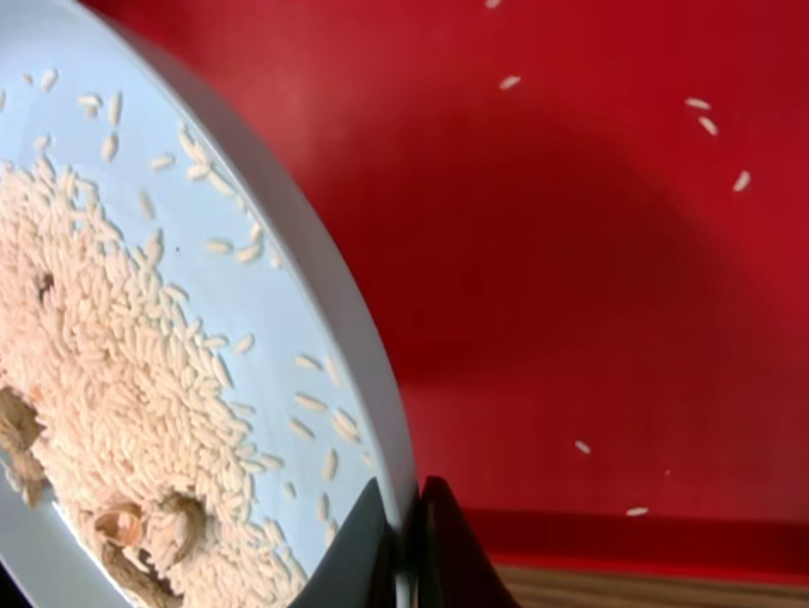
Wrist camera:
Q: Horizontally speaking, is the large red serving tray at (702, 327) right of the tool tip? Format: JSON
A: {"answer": true}
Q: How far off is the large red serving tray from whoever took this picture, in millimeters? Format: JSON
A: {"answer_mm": 192}
